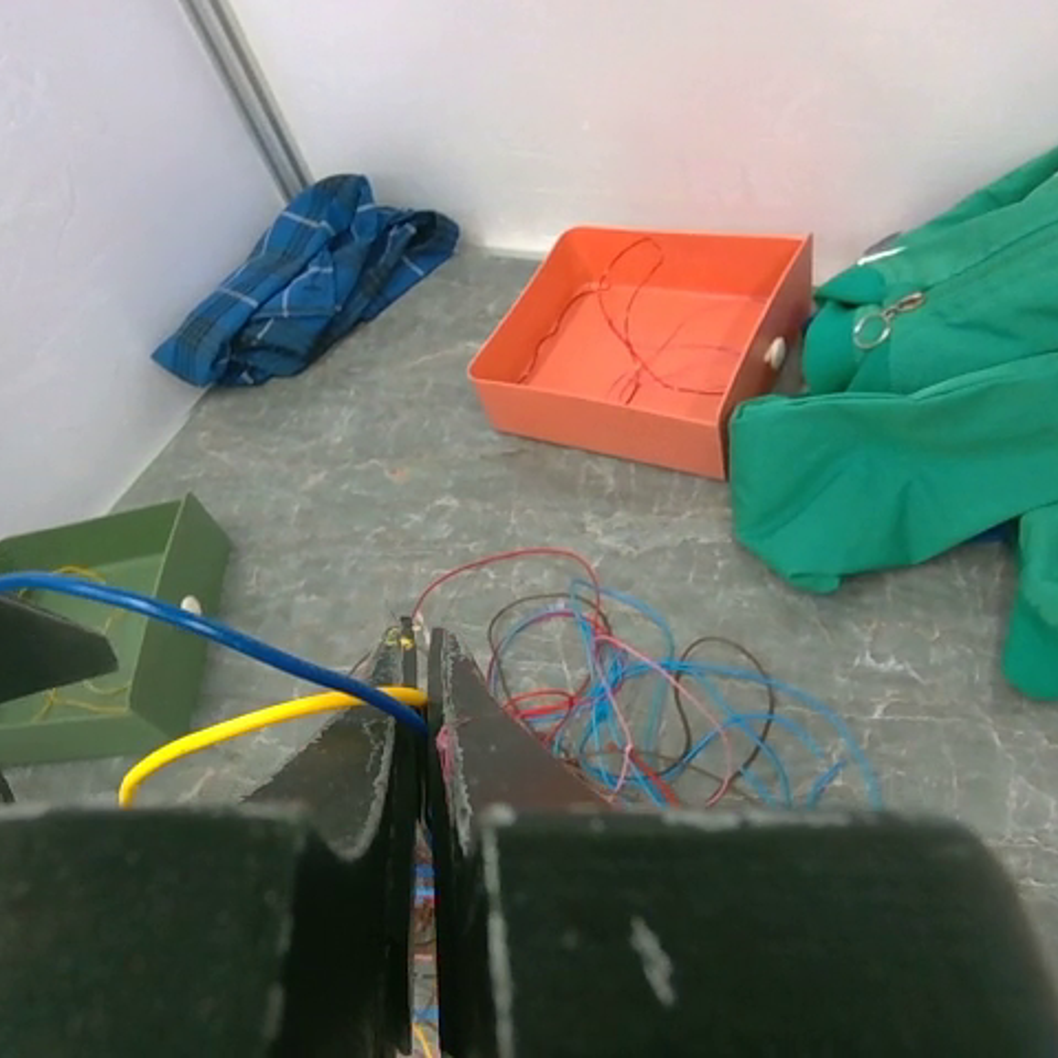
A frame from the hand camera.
**Quick one: is the green garment at pixel x=977, y=353 farther from the lens than the blue checked cloth at pixel x=340, y=254, or closer?
a) closer
b) farther**
a)

**Could you work out how the blue checked cloth at pixel x=340, y=254 must move to reach the green tray at pixel x=168, y=549, in terms of the camera's left/right, up/down and forward/back?
a) left: 103 mm, then down: 274 mm, then back: 190 mm
b) left: 103 mm, then up: 274 mm, then back: 190 mm
c) right: 103 mm, then up: 274 mm, then back: 190 mm
d) right: 103 mm, then down: 274 mm, then back: 190 mm**
a)

**In this photo, would you say the green tray at pixel x=168, y=549 is down or up from the green garment at pixel x=977, y=353?
a) down
b) up**
a)

**Compared with the green tray at pixel x=168, y=549, is the green garment at pixel x=977, y=353 on the right or the left in the picture?
a) right
b) left**
a)

